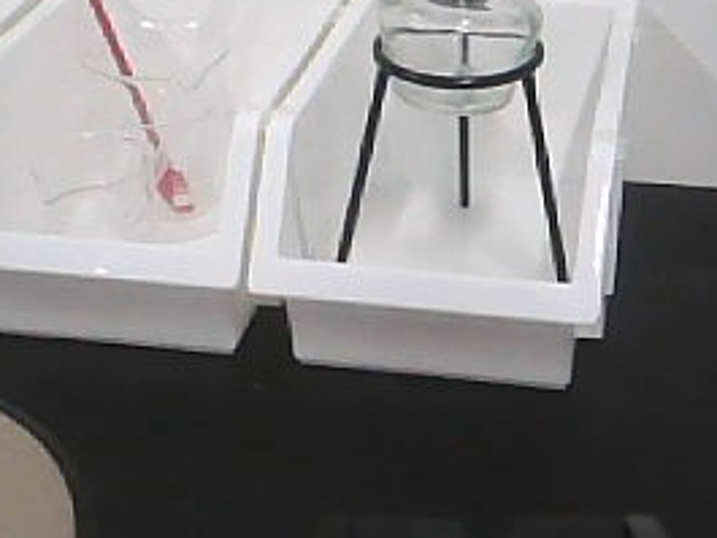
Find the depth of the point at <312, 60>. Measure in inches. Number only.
26.4

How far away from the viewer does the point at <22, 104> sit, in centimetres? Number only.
67.9

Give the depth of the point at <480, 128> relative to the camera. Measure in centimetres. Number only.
72.5

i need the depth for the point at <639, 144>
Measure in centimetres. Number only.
77.2

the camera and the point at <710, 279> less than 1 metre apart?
yes

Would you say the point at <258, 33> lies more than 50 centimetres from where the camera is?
yes

